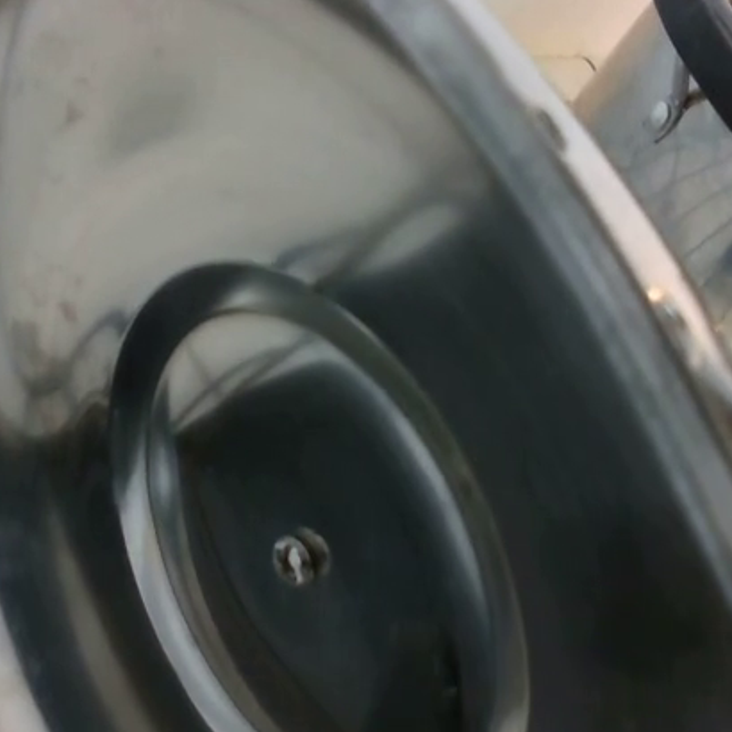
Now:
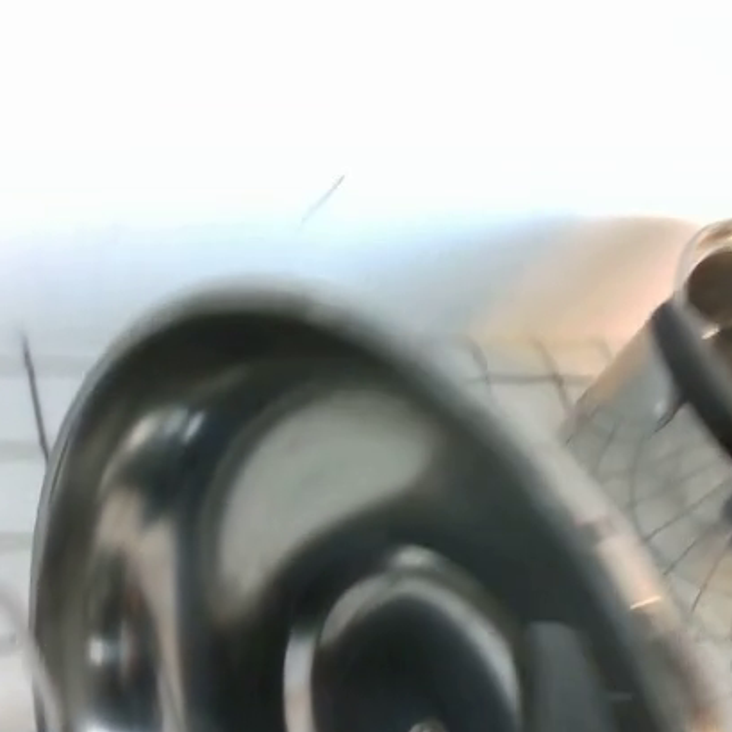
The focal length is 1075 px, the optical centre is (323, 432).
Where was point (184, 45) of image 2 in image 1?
out of view
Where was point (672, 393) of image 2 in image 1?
[676, 88]
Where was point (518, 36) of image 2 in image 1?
out of view
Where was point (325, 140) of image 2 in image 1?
out of view
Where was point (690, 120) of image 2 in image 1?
out of view
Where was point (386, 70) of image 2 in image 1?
out of view
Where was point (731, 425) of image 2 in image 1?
out of view
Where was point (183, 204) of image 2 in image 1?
out of view
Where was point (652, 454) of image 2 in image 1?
[647, 178]
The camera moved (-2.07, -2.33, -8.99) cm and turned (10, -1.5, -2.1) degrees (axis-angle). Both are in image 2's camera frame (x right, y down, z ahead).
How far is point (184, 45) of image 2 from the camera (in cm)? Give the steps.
Match in image 1: out of view, so can't triangulate
Depth ≈ 41.7 cm
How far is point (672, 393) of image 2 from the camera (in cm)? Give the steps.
Match in image 1: (676, 88)
Lens distortion: small
Corrected for the turn = (676, 88) rotated by (-10, 1.5, 2.1) degrees = (702, 297)
Disparity in y = 297 - 393 = -96 px
Pixels from centre = 297 - 432 = -135 px
Depth = (focal length · move down - pixels from centre · move ahead) / disparity = (1075 · (-2.33) - (-135) · (-8.99)) / (-96) = (-2504.75 - 1213.65) / (-96) = -3718.4 / (-96) = 38.7 cm
